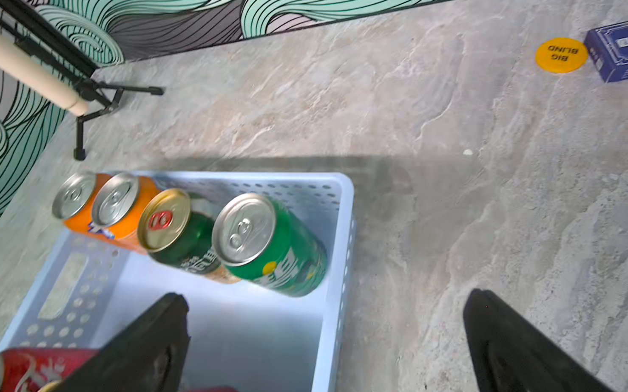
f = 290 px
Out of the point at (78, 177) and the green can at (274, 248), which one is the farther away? point at (78, 177)
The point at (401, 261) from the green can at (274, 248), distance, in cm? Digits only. 14.2
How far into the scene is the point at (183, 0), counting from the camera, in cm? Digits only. 50.5
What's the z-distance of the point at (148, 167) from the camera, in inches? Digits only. 20.0
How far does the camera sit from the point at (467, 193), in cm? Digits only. 30.6
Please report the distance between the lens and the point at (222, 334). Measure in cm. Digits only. 31.0
